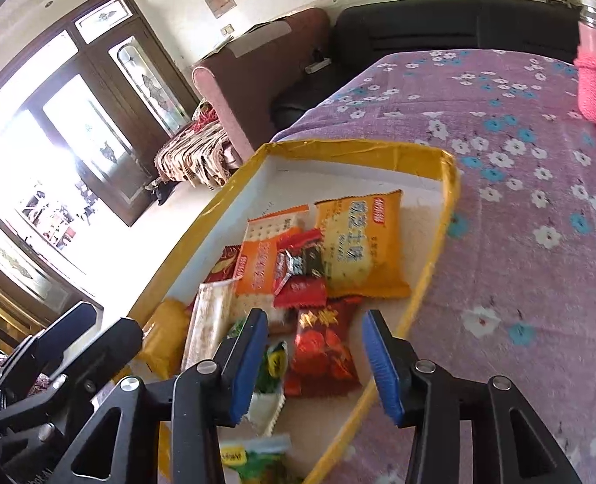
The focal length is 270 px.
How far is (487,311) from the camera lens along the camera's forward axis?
5.65 inches

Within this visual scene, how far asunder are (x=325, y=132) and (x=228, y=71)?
1.033 m

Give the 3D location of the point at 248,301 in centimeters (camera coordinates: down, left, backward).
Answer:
(4.7, 4.0, -20.7)

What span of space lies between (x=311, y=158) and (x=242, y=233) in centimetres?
11.4

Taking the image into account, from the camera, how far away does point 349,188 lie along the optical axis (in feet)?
0.870

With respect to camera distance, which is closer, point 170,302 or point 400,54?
point 170,302

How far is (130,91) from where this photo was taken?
2228mm

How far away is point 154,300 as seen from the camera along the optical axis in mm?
253

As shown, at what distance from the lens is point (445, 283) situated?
0.171 metres

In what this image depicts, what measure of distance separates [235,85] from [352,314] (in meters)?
1.283

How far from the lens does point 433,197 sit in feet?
0.701

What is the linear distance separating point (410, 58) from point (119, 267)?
269.3 centimetres

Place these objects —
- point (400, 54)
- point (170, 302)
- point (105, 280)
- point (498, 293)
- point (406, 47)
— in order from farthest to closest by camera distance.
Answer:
1. point (105, 280)
2. point (406, 47)
3. point (400, 54)
4. point (170, 302)
5. point (498, 293)

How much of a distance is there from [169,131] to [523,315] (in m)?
3.429

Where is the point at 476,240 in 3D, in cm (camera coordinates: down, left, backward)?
(-0.2, -13.9, -17.7)

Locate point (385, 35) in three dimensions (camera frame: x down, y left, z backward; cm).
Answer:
(-111.9, -45.1, -108.0)

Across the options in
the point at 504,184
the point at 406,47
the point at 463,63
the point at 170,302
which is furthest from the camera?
the point at 406,47

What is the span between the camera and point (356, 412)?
110mm

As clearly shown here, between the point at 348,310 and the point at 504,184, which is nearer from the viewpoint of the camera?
the point at 348,310

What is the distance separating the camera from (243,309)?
0.668 feet

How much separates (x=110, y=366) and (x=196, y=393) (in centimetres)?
5.2

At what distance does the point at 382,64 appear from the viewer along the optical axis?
471 mm
